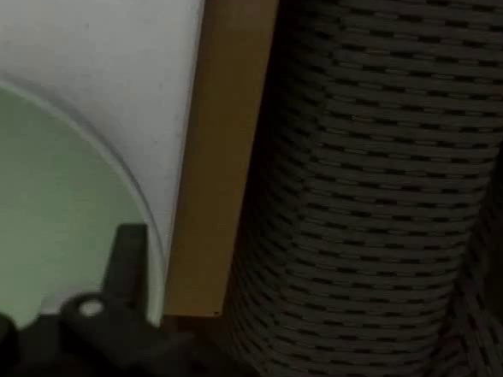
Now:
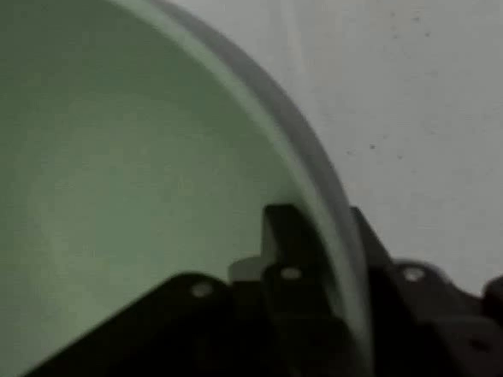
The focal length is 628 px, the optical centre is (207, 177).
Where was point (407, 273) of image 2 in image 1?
on the gripper
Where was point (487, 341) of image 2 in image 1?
on the gripper
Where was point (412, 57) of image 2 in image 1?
out of view
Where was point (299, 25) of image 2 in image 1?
out of view
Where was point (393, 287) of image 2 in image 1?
on the gripper
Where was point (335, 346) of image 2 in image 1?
on the gripper
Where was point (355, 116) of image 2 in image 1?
out of view
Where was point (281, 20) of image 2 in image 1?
out of view
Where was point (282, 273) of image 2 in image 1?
on the gripper
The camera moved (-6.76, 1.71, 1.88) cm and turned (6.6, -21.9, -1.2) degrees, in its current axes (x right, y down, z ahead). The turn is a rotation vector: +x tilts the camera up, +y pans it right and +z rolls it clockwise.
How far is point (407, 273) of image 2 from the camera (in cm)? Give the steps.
Match in image 1: it moves with the camera, so can't triangulate
Estimated depth ≈ 12.9 cm
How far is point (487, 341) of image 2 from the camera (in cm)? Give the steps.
Match in image 1: it moves with the camera, so can't triangulate
Estimated depth ≈ 9.8 cm
